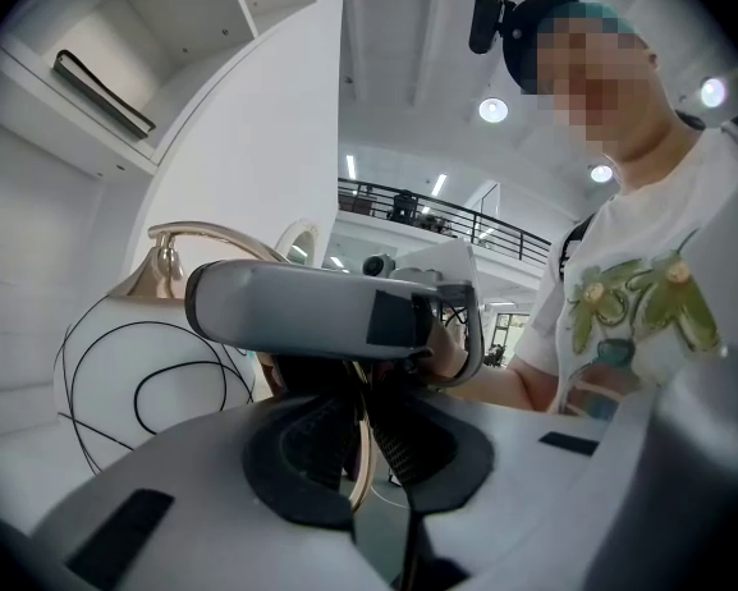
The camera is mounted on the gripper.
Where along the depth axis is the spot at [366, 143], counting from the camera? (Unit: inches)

161.2 in

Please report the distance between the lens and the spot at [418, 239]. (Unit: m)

3.692 m

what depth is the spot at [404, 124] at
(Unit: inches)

141.5 in

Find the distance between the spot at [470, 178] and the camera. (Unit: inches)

170.0 in

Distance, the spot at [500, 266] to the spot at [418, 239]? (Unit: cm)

193.3 cm

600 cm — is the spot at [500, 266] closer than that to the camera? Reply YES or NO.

YES

